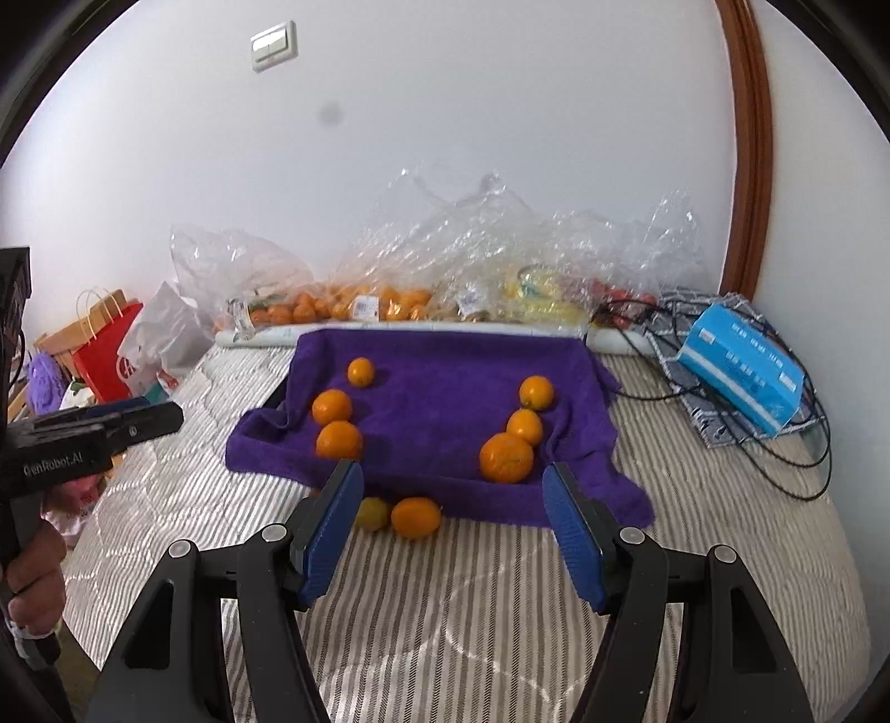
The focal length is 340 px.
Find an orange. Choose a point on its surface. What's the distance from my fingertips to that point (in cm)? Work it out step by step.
Where the fingertips would meet: at (454, 473), depth ≈ 12.9 cm
Orange: at (505, 457), depth ≈ 25.2 cm
Forward = object depth - fingertip depth = 25.2 - 12.9 = 12.3 cm
Right of the fingertips ≈ 3.9 cm
Down from the fingertips ≈ 2.3 cm
Distance = √(forward² + right² + down²) = √(12.3² + 3.9² + 2.3²) = 13.1 cm
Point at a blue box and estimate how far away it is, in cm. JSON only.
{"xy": [724, 350], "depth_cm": 27.1}
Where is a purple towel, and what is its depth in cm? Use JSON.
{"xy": [443, 390], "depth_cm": 36.9}
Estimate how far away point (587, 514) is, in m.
0.081
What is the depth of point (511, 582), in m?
0.207
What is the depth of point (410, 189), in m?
0.398
